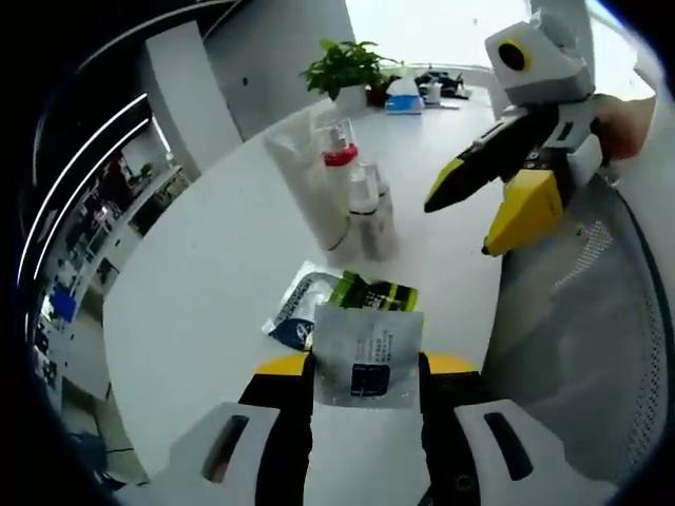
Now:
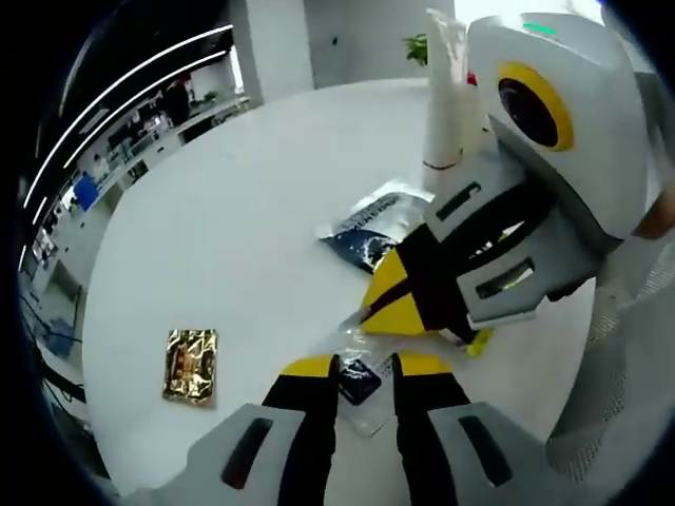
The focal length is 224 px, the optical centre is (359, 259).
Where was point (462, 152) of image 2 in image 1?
[344, 229]
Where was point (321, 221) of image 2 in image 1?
[263, 316]
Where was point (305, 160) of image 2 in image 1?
[240, 257]
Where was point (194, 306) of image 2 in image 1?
[209, 398]
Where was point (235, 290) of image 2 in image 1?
[230, 381]
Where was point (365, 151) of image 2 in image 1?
[282, 233]
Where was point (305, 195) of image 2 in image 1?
[248, 296]
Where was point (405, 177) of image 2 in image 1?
[313, 258]
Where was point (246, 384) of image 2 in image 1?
hidden
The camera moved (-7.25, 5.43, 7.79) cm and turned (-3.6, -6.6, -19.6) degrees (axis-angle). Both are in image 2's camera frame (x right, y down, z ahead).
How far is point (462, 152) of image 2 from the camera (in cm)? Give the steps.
Same point in image 1: (344, 229)
Lens distortion: too large to triangulate
Estimated depth ≈ 18.4 cm
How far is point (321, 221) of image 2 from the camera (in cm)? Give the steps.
Same point in image 1: (263, 316)
Lens distortion: too large to triangulate
Estimated depth ≈ 20.5 cm
